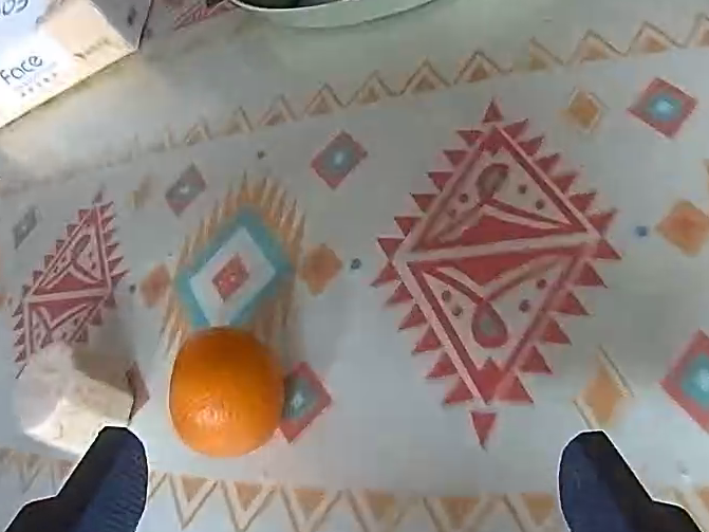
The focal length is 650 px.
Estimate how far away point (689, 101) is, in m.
0.180
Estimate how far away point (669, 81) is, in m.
0.186
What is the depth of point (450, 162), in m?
0.210
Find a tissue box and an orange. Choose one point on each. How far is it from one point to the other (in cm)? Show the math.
Tissue box: at (45, 36), depth ≈ 32.5 cm
Orange: at (228, 384), depth ≈ 16.6 cm
Offset across the image ≈ 21.4 cm
Depth offset = 32.5 − 16.6 = 15.9 cm
Total distance = √(offset across the image² + depth offset²) = √(21.4² + 15.9²) = 26.7 cm
